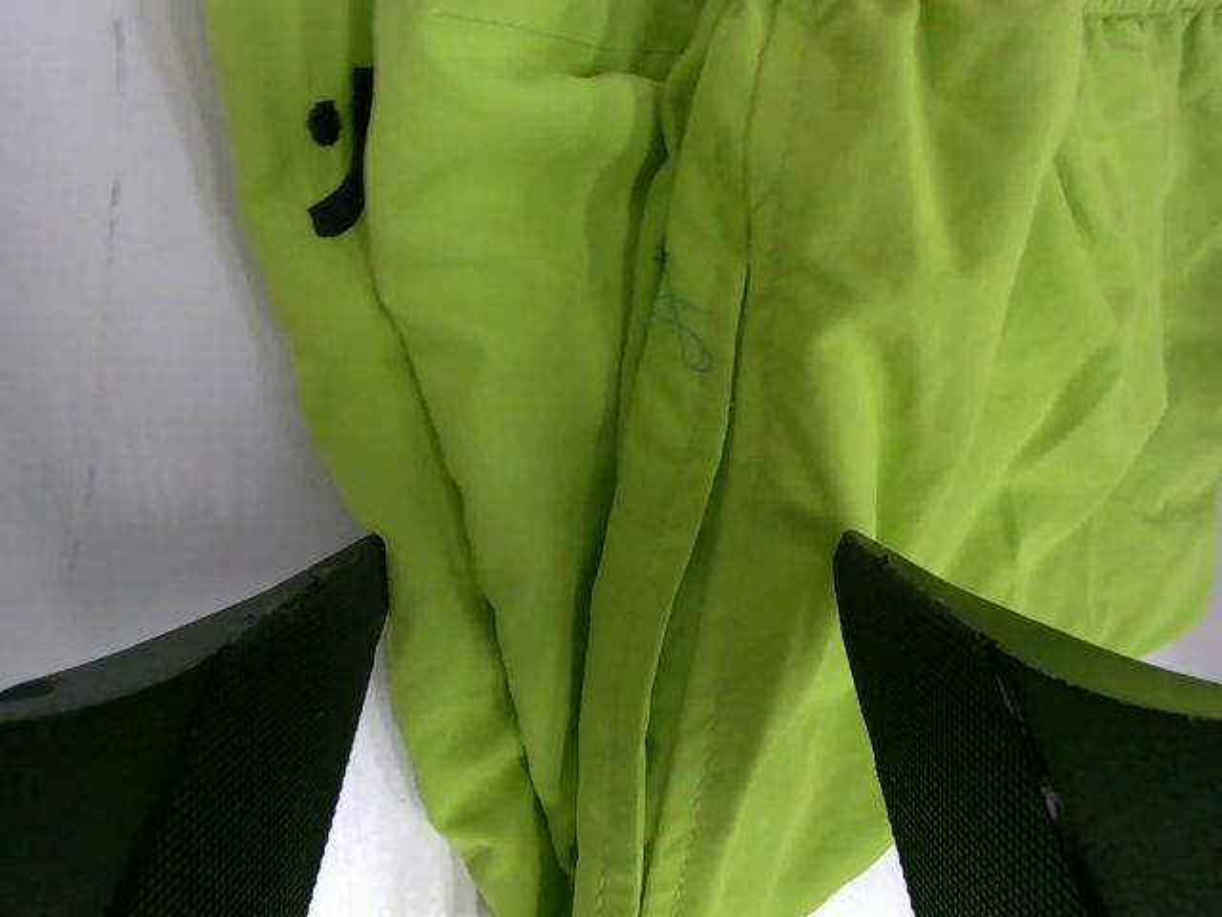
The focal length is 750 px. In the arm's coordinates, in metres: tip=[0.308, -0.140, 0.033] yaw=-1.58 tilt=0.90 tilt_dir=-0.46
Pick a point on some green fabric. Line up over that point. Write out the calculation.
Green fabric: pixel (764, 383)
Where the gripper would land: (566, 549)
Gap right in the image ≈ 0.030 m
Gap up in the image ≈ 0.035 m
Image right, in the arm's axes = (cos(yaw), sin(yaw)) = (cos(-1.58), sin(-1.58)) = (-0.009, -1.000)
Image up, in the arm's axes = (-sin(yaw), cos(yaw)) = (1.000, -0.009)
Move = gap right · image right + gap up · image up = 0.030 · (-0.009, -1.000) + 0.035 · (1.000, -0.009) = (0.035, -0.030) m
Target = tip + move = (0.308, -0.140) + (0.035, -0.030) = (0.343, -0.170) m
Distance to move = √(0.035² + (-0.030)²) = 0.046 m
Lined up to begin with (within 0.02 m)? 0.046 ≥ 0.02, so no
